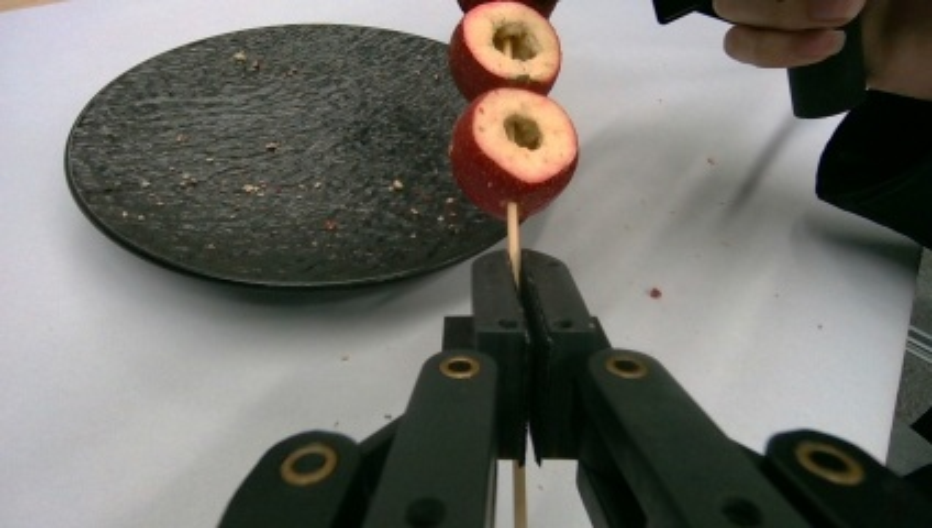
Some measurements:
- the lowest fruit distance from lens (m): 0.09
